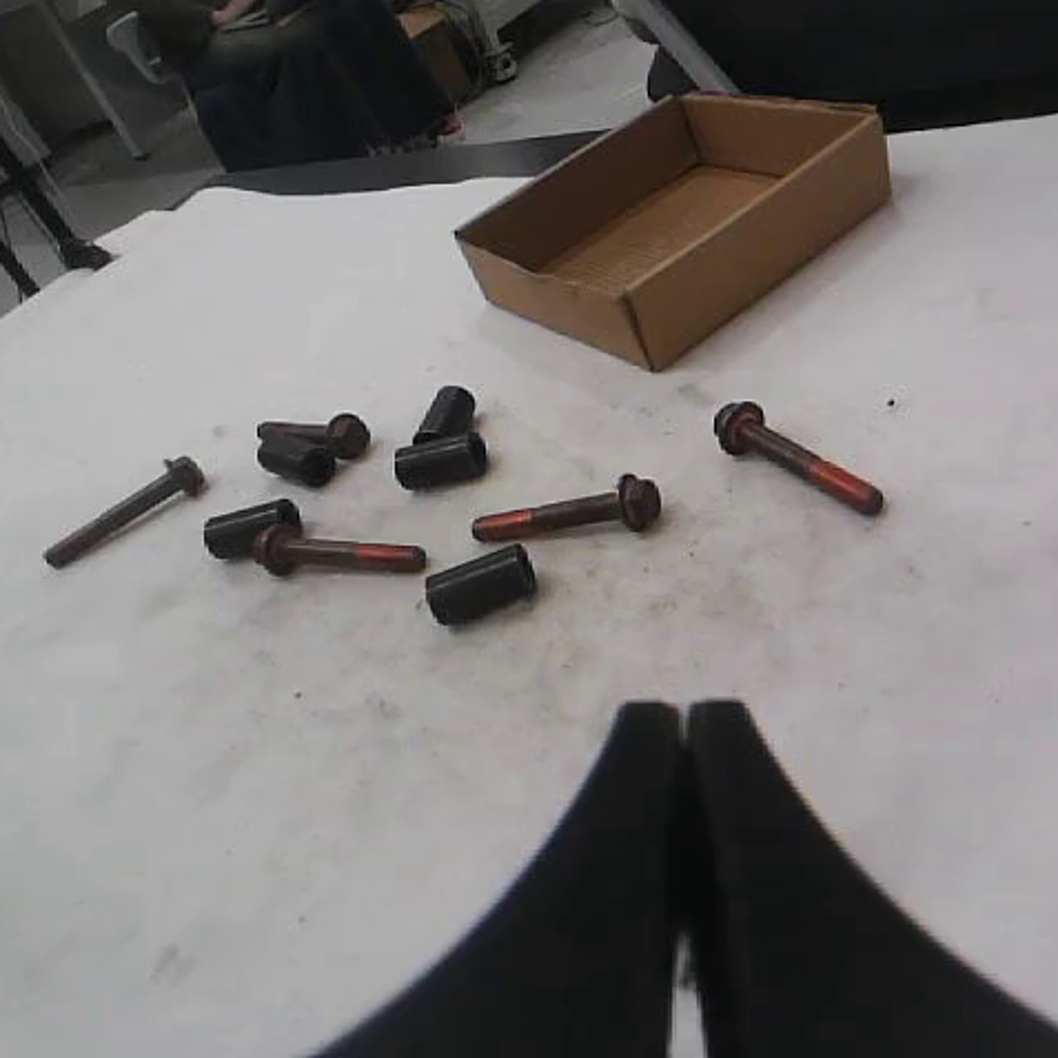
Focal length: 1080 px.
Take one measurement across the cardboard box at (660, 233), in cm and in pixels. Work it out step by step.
Real size ≈ 17.8 cm
Opposite edges: (530, 319), (855, 106)
Apparent size = √((855 − 530)² + (319 − 106)²) = 389 px
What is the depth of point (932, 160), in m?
0.526
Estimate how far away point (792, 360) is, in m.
0.430
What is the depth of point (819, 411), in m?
0.400
